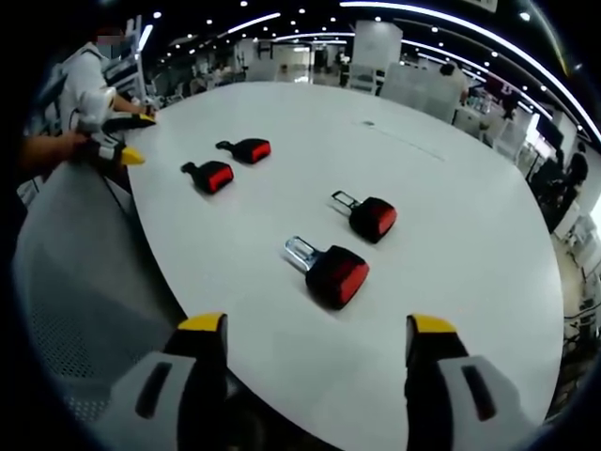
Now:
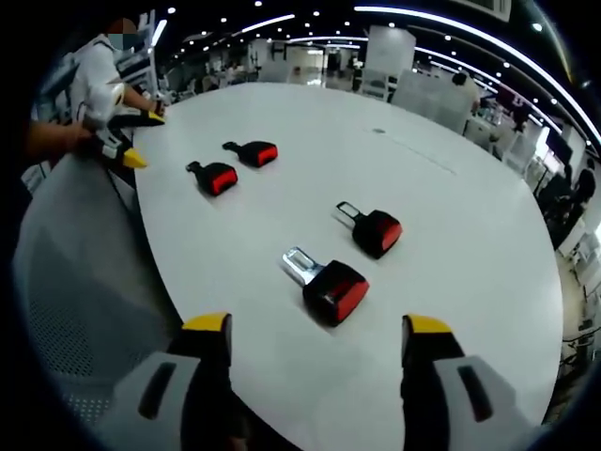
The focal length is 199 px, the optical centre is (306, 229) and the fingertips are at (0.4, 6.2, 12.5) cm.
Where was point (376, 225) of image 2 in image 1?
[371, 212]
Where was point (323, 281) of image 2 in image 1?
[324, 266]
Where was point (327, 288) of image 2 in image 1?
[329, 272]
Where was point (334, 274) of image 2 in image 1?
[335, 259]
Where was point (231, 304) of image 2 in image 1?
[232, 298]
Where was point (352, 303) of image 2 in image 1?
[354, 285]
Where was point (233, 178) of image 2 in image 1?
[229, 175]
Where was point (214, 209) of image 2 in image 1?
[211, 206]
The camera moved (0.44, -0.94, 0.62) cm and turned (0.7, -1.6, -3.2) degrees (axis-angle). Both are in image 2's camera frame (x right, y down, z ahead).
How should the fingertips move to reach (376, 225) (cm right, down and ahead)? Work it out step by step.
In image 1: (371, 212)
Lens distortion: small
With the camera's turn undone = (371, 212) rotated by (-0.7, 1.6, 3.2) degrees = (378, 218)
Shift in y = 218 - 225 = -7 px, too small to triangulate
Estimated depth ≈ 21.2 cm
Right of the camera ≈ 7.7 cm
Down from the camera ≈ -0.4 cm
From the fingertips = (right, down, depth) - fingertips = (7.7, -0.4, 21.2) - (0.4, 6.2, 12.5) = (7.3, -6.6, 8.7) cm
Would closing now pinch that exact spot? no
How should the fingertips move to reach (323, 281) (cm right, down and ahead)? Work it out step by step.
In image 1: (324, 266)
Lens distortion: too large to triangulate
Estimated depth ≈ 17.2 cm
Right of the camera = (x - centre x) · depth / focal length = (323 - 306) · 17.2 / 199 = 1.5 cm
Down from the camera = (y - centre y) · depth / focal length = (281 - 229) · 17.2 / 199 = 4.5 cm
From the fingertips = (right, down, depth) - fingertips = (1.5, 4.5, 17.2) - (0.4, 6.2, 12.5) = (1.1, -1.7, 4.7) cm
Would closing now pinch that exact spot? no
